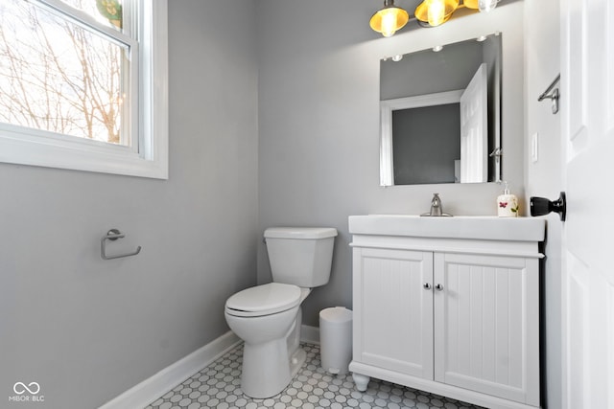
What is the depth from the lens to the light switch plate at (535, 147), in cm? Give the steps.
Opposite edges: (534, 132), (534, 162)
Actual span parallel to the image plane ~ 12.7 cm
Span in pixels = 162 - 132 = 30 px
Focal length ~ 300 px
Distance from the camera = focal length * actual span / span in pixels = 300 * 12.7 / 30 = 127.0 cm
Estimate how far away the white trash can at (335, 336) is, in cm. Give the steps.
Opposite edges: (335, 306), (335, 374)
Actual span parallel to the image plane ~ 36.2 cm
Span in pixels = 374 - 306 = 68 px
Distance from the camera = focal length * actual span / span in pixels = 300 * 36.2 / 68 = 159.7 cm
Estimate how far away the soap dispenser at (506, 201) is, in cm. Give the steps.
Opposite edges: (504, 181), (504, 217)
Actual span parallel to the image plane ~ 16.9 cm
Span in pixels = 217 - 181 = 36 px
Distance from the camera = focal length * actual span / span in pixels = 300 * 16.9 / 36 = 140.8 cm
